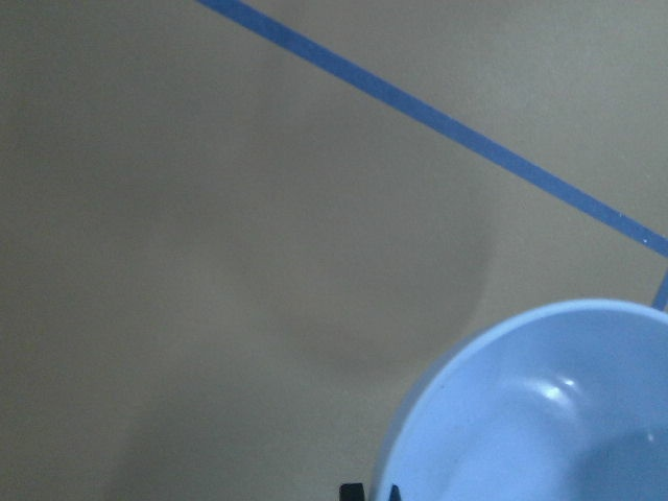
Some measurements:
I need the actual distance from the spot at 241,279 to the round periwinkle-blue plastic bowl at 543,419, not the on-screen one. around 14.6 cm
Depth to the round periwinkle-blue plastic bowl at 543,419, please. around 19.7 cm
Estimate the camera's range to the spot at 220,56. around 22.1 cm
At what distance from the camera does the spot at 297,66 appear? around 22.8 cm
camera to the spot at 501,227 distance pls around 25.7 cm
